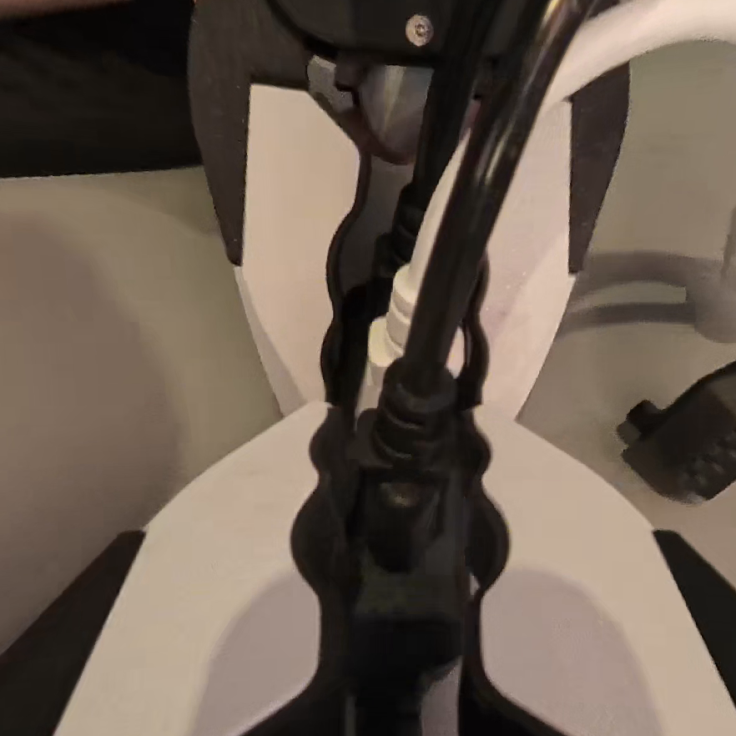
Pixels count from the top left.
**Question:** what is distance of the slim black bar @ <394, 612> to the camera
I need it in centimeters. A rough figure will do.
**Answer:** 14 cm

**Question:** In terms of depth, which comes first from the camera: the spot at <269, 595> or the spot at <495, 420>?
**Answer:** The spot at <269, 595>

**Question:** Is the spot at <456, 606> or the spot at <345, 126> the nearer one?
**Answer:** The spot at <456, 606>

**Question:** distance camera the spot at <380, 678>
I need it in centimeters. A rough figure will do.
**Answer:** 15 cm

**Question:** What's the range from the camera to the spot at <618, 253> (centimeters)? A rough figure will do.
**Answer:** 26 cm

**Question:** If you stretched a string from the spot at <269, 595> straight to the spot at <456, 606>, how long would it be (centimeters)? A rough figure will do.
**Answer:** 7 cm

